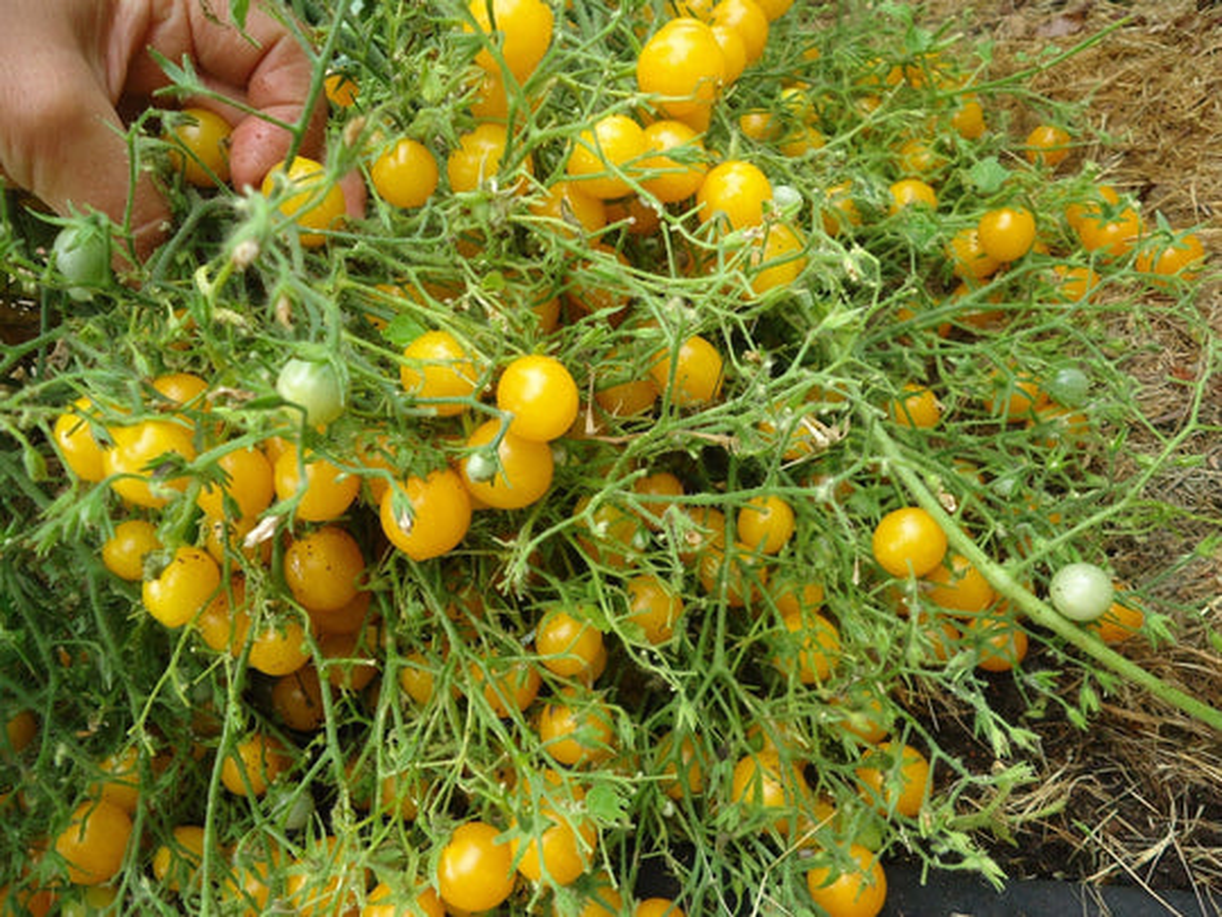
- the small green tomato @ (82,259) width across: 16 mm.
